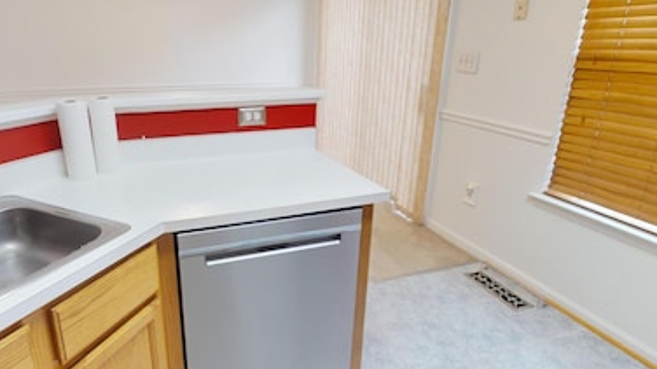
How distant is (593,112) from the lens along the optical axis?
81.9 inches

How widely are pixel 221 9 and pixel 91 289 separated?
3774mm

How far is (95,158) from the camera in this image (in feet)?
4.40

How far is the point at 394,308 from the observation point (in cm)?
222

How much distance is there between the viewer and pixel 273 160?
1619mm

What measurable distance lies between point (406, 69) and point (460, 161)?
2.72 feet

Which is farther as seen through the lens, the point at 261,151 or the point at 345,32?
the point at 345,32

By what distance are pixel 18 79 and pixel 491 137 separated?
13.1 ft

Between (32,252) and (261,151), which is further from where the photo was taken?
(261,151)

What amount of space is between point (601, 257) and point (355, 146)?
221 cm

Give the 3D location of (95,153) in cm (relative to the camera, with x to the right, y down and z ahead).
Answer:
(-83, -11, 134)

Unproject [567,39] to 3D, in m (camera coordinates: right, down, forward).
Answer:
(1.11, -0.70, 2.12)

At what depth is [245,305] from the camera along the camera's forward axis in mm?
1242

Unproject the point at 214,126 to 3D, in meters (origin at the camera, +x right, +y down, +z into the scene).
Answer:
(-0.47, -0.23, 1.57)

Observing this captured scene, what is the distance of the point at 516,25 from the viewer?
2351 mm

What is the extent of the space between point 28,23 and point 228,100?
3.13 metres

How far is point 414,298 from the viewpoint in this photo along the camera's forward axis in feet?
7.59

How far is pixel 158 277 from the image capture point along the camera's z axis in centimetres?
109

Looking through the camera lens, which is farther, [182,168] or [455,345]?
[455,345]

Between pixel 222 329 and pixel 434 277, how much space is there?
1590mm

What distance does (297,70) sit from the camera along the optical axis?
4617 mm

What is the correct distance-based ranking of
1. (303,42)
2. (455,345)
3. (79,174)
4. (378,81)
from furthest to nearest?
(303,42) > (378,81) > (455,345) > (79,174)

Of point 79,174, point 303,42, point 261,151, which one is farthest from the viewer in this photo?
point 303,42
